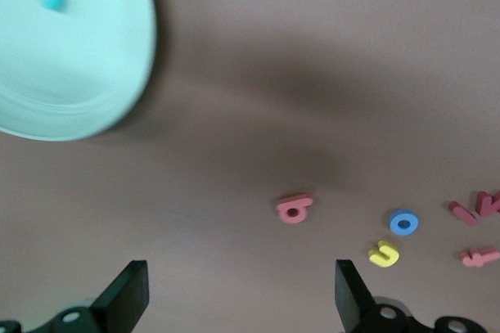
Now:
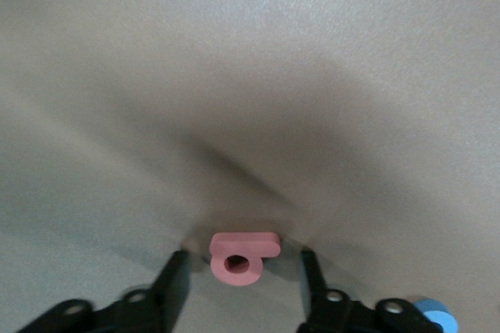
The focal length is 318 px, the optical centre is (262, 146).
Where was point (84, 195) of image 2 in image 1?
[210, 197]
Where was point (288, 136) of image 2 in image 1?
[300, 147]
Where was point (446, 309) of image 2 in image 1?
[411, 212]
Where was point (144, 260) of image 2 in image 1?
[246, 221]
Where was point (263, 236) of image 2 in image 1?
[301, 196]
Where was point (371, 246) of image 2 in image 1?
[358, 189]
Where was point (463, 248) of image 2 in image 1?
[408, 178]
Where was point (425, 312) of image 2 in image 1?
[397, 215]
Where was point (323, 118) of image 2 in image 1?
[314, 134]
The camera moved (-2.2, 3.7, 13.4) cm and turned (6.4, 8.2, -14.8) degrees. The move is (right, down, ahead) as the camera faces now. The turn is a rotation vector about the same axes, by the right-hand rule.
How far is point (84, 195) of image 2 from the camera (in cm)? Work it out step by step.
Same point in image 1: (210, 197)
Lens distortion: small
With the camera's turn undone = (210, 197) rotated by (-6.4, -8.2, 14.8) degrees = (144, 214)
Disparity in x = 144 - 84 = 60 px
Pixels from centre = 144 - 262 = -118 px
Depth = (focal length · move right - pixels from centre · move ahead) / disparity = (318 · (-2.2) - (-118) · 13.4) / 60 = (-699.6 - (-1581.2)) / 60 = 881.6 / 60 = 14.7 cm
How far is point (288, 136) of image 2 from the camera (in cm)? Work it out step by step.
Same point in image 1: (300, 147)
Lens distortion: small
With the camera's turn undone = (300, 147) rotated by (-6.4, -8.2, 14.8) degrees = (249, 186)
Disparity in y = 186 - 136 = 50 px
Pixels from centre = 186 - 146 = 40 px
Depth = (focal length · move down - pixels from centre · move ahead) / disparity = (318 · 3.7 - 40 · 13.4) / 50 = (1176.6 - 536) / 50 = 640.6 / 50 = 12.8 cm
